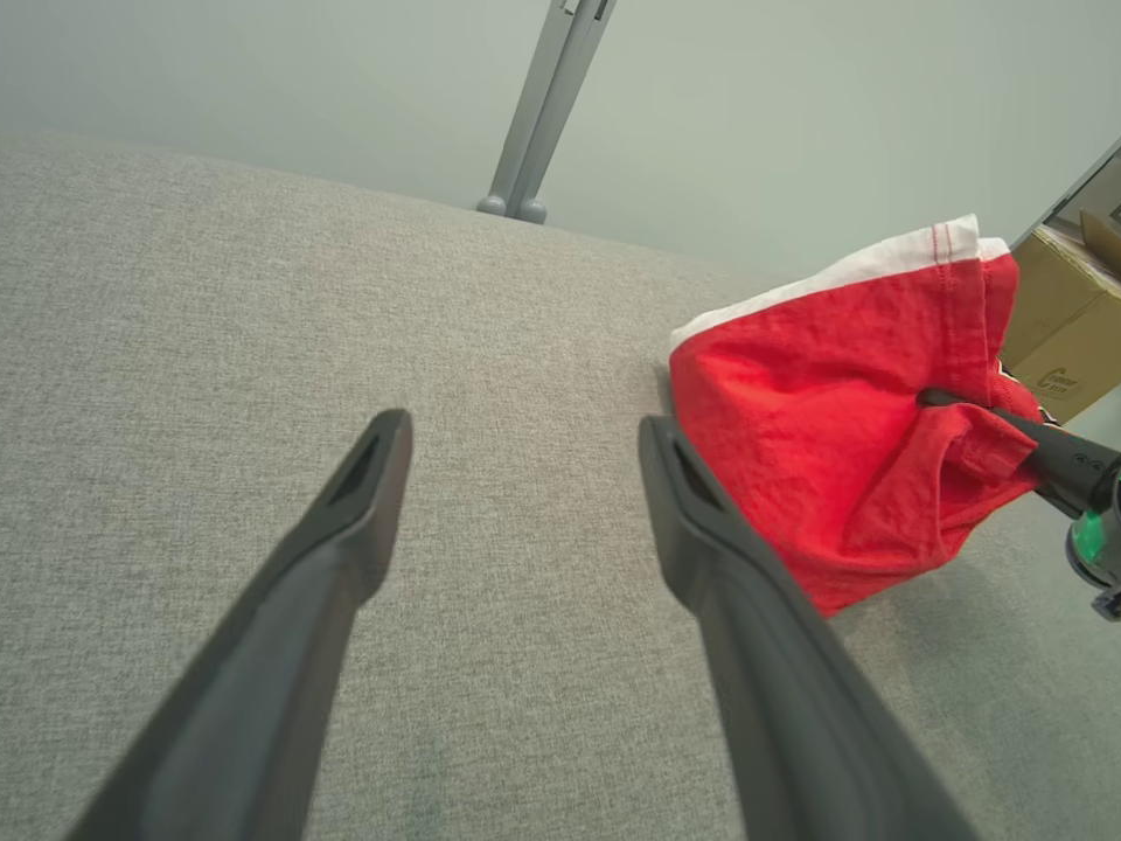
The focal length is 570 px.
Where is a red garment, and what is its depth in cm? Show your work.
Pixel: (863, 477)
Edge pixels: (819, 275), (938, 566)
Span in pixels = √((938 − 819)² + (566 − 275)²) = 314 px
Actual span ≈ 13.8 cm
Depth = focal length × actual span / span in pixels = 570 × 13.8 / 314 = 25.1 cm
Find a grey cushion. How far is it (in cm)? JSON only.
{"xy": [95, 334], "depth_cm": 22.3}
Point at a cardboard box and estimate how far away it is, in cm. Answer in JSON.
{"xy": [1101, 317], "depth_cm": 87.4}
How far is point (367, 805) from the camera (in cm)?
16.1
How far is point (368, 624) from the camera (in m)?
0.19
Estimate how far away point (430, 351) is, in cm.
28.0
